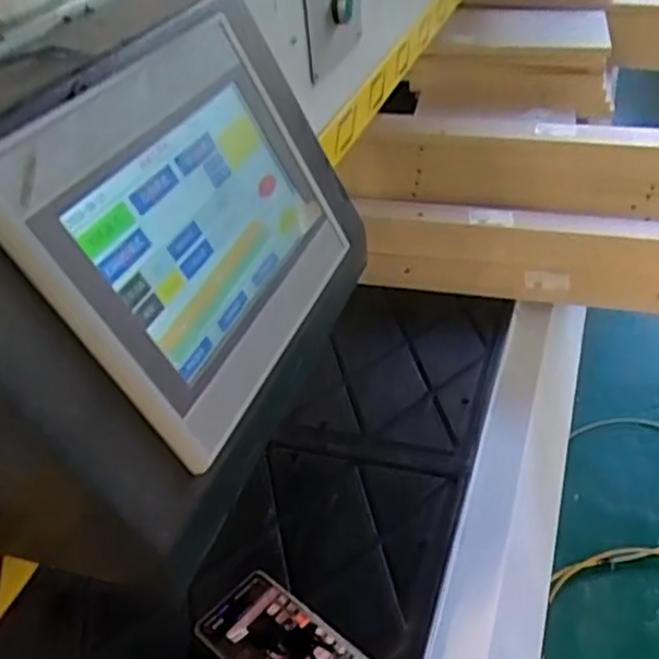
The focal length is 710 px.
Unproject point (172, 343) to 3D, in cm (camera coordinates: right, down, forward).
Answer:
(-6.8, 0.7, 31.9)

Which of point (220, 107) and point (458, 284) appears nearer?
point (220, 107)

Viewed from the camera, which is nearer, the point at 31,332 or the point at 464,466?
the point at 31,332

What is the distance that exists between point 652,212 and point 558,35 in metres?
0.747

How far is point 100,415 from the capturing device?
0.941ft

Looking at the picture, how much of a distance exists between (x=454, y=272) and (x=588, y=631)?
941 mm

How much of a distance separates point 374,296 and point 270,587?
1.447 ft

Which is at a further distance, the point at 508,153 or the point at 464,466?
the point at 508,153

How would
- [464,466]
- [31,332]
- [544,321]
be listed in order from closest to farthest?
[31,332], [464,466], [544,321]

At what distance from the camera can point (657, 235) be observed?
89.1cm

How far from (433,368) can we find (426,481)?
0.175m

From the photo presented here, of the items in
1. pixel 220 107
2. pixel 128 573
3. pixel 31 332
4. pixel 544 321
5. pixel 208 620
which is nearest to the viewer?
pixel 31 332

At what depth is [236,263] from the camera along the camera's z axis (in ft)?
1.204

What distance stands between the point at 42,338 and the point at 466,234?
74.4 cm

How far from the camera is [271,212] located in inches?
15.72

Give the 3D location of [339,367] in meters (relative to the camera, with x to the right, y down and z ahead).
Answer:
(0.013, 0.045, 0.824)

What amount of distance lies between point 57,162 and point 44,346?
0.238ft

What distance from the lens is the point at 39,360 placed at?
27.4 centimetres

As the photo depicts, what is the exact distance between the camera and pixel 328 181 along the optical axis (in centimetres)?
45.3

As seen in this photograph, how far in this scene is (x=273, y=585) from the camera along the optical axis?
61.2 cm

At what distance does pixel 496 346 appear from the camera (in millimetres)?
883

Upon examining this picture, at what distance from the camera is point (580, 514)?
1624 mm

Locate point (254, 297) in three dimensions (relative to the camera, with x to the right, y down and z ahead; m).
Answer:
(-0.038, -0.016, 0.373)
